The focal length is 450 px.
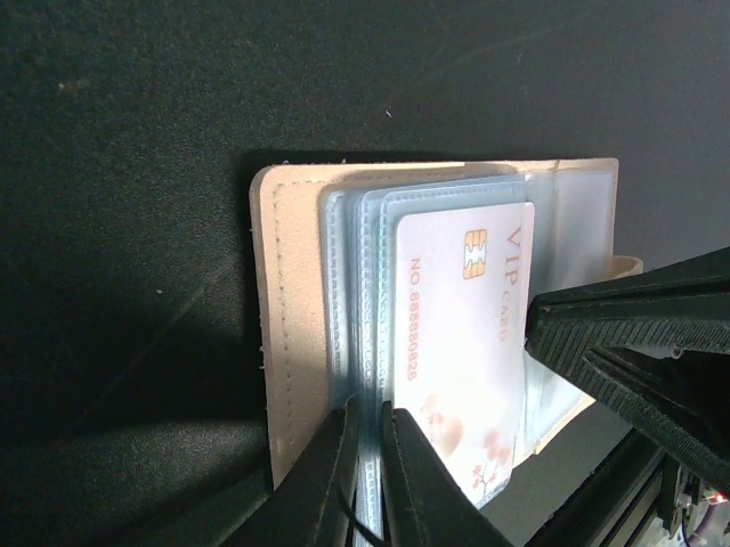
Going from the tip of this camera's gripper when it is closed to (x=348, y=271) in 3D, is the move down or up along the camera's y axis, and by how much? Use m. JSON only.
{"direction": "up", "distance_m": 0.034}

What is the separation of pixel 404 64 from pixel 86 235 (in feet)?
0.243

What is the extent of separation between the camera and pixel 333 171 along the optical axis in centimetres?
8.6

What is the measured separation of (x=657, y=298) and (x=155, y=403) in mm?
129

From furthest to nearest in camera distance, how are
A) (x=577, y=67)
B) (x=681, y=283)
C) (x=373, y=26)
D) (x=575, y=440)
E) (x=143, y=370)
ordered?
(x=575, y=440) > (x=577, y=67) > (x=681, y=283) > (x=373, y=26) > (x=143, y=370)

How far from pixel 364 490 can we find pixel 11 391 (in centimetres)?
6.7

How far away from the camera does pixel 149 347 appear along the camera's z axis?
7.2cm

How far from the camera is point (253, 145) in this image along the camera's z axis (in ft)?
0.260

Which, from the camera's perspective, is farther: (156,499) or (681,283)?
(681,283)

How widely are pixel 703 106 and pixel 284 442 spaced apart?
308 mm

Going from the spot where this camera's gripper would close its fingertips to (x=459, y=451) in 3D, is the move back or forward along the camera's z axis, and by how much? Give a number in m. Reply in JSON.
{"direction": "forward", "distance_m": 0.021}

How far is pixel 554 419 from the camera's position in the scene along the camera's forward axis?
0.532ft

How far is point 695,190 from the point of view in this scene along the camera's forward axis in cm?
27.6

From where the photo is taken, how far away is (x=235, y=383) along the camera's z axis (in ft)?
0.273

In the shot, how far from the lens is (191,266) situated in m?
0.075

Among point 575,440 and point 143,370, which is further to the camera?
point 575,440

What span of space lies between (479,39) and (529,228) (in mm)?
52

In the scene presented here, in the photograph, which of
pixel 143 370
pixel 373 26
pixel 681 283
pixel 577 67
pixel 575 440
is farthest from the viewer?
pixel 575 440

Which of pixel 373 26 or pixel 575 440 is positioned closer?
pixel 373 26

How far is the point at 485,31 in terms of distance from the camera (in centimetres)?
11.8

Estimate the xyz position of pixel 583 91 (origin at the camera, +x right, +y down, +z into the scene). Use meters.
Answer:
(0.078, -0.067, 0.159)

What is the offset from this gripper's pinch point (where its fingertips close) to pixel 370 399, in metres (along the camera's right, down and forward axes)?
(0.000, -0.007, -0.002)

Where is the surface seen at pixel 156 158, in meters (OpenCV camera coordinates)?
(-0.032, -0.018, 0.069)

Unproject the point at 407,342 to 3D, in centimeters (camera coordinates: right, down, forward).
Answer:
(0.9, 1.4, 9.5)

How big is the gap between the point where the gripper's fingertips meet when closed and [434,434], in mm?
21

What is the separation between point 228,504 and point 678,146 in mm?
276

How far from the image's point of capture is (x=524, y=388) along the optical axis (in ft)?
0.457
